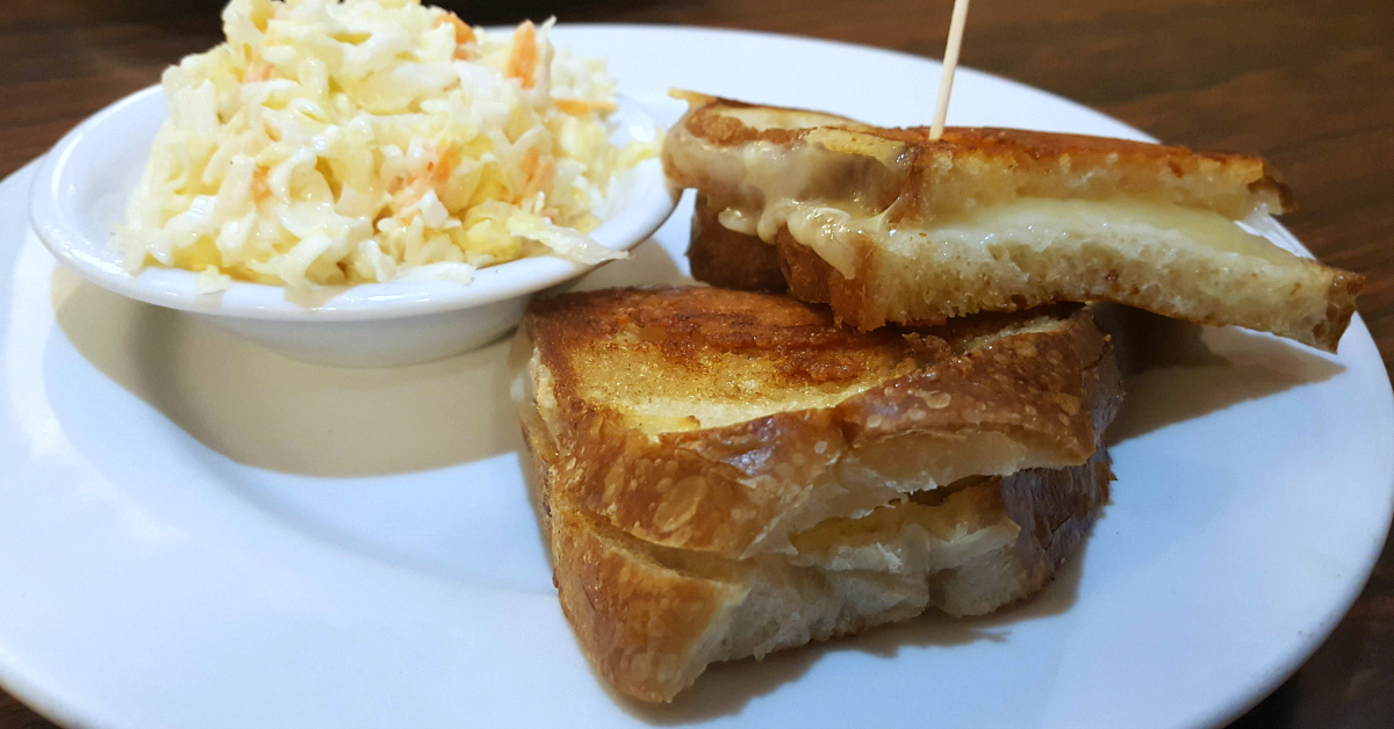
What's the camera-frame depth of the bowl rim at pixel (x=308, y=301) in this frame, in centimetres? 18.3 cm
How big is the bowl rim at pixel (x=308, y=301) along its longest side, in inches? 4.2 in
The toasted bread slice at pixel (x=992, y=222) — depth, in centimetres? 17.9 cm
